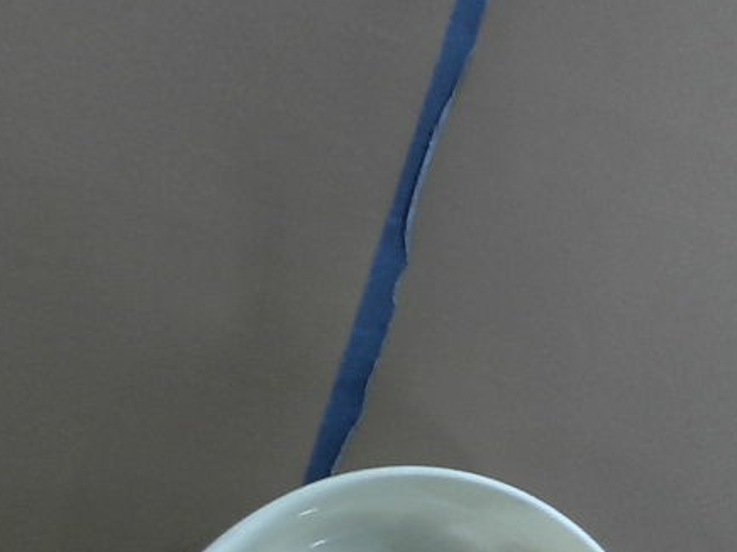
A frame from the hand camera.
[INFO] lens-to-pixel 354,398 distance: 222mm
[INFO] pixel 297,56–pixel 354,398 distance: 102mm
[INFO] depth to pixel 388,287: 226mm
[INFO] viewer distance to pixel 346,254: 226mm
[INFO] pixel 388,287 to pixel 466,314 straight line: 24mm
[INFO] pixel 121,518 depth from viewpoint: 209mm
